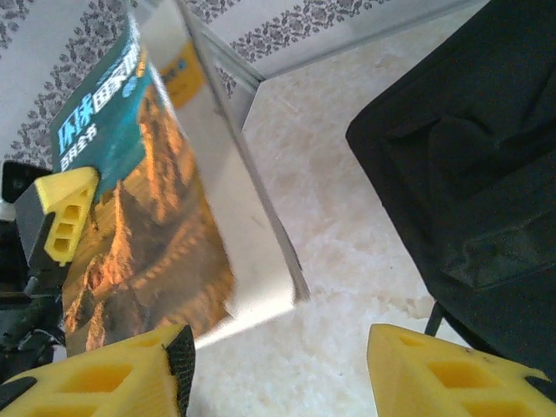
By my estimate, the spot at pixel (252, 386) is 49 cm from the camera.
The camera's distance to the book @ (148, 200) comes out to 19 cm.
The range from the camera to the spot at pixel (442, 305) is 27 cm.
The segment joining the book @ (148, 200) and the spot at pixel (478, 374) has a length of 17 cm.
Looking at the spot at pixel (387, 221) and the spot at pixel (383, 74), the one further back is the spot at pixel (383, 74).
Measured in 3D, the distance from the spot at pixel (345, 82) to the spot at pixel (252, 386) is 52 cm.
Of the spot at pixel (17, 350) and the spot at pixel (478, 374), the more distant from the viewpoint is the spot at pixel (17, 350).
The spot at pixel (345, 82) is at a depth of 61 cm.
